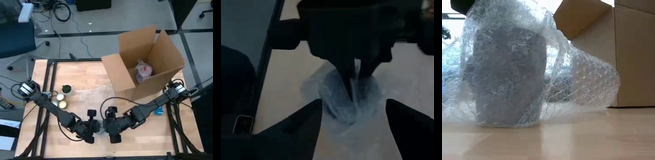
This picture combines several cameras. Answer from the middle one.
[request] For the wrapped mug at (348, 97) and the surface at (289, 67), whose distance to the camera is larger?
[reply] The surface at (289, 67) lies farther out.
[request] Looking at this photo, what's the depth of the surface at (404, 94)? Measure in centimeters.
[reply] 29.9 centimeters or so.
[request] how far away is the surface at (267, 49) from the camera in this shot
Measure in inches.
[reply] 13.6 inches or so.
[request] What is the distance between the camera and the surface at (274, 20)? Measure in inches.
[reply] Roughly 14.8 inches.
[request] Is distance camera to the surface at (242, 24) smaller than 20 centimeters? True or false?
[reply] False
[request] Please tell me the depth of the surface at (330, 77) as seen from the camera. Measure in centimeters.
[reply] Maybe 18.9 centimeters.
